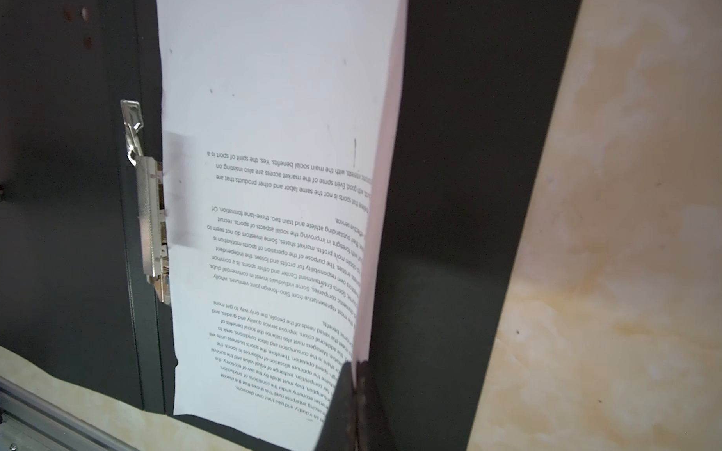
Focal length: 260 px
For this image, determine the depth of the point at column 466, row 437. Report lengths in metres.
0.159
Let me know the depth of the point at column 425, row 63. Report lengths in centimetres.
12.4
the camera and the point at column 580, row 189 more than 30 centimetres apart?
no
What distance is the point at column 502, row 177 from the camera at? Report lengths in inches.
5.0
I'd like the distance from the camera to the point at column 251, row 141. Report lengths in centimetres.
14.8
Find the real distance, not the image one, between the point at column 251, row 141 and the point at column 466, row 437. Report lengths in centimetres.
20.7
